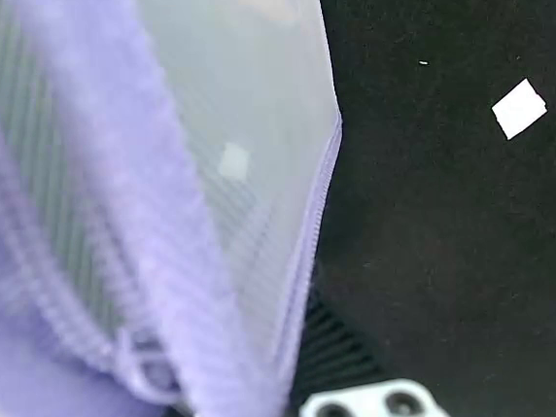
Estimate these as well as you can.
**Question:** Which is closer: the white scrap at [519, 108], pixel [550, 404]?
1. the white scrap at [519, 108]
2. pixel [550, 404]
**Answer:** 1

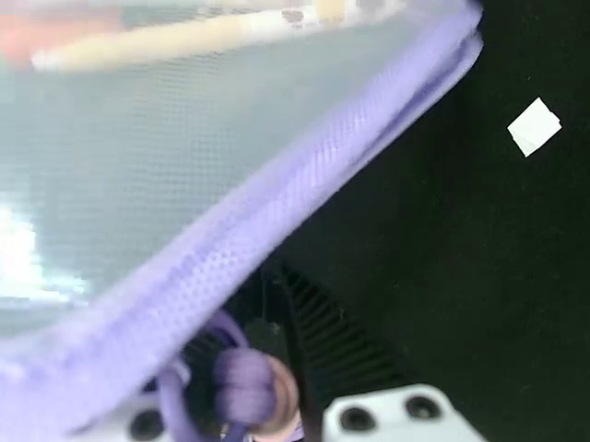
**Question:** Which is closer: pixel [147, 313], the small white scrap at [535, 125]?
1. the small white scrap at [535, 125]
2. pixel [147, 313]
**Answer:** 2

